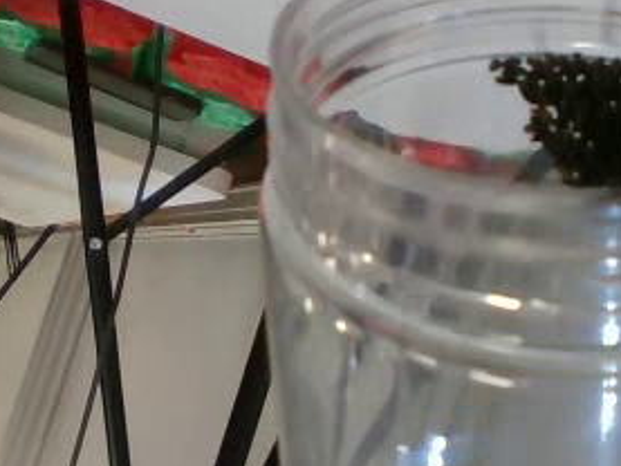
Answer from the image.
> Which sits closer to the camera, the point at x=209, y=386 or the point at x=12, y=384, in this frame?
the point at x=209, y=386
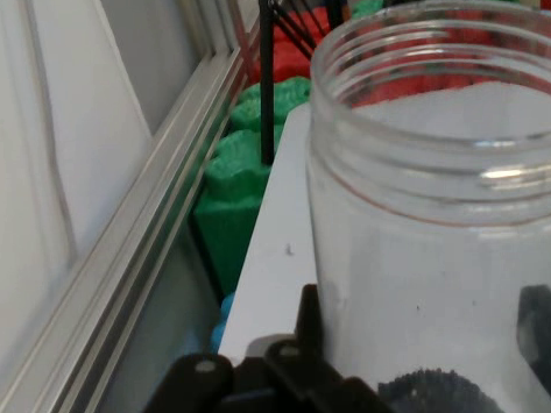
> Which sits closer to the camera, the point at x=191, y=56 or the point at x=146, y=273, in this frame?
the point at x=146, y=273
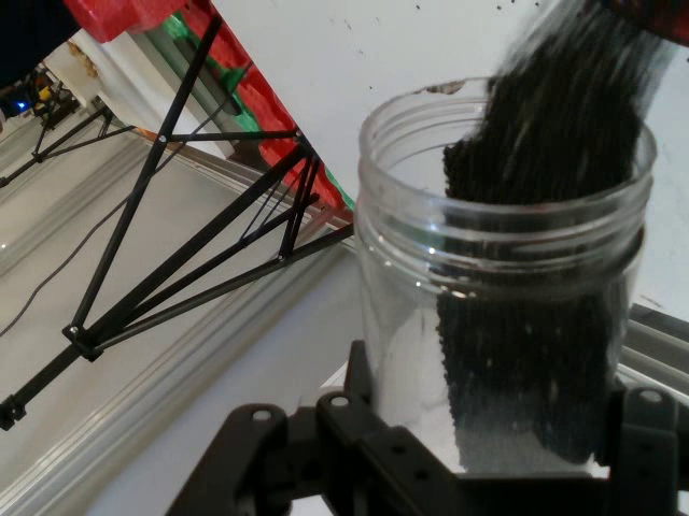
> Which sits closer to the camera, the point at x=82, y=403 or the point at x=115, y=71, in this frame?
the point at x=82, y=403
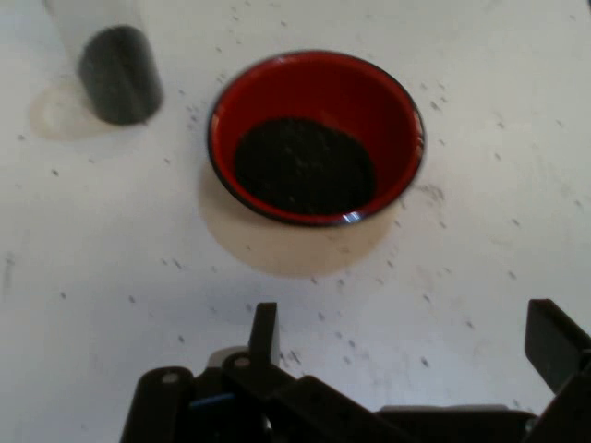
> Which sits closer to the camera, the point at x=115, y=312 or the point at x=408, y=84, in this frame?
the point at x=115, y=312
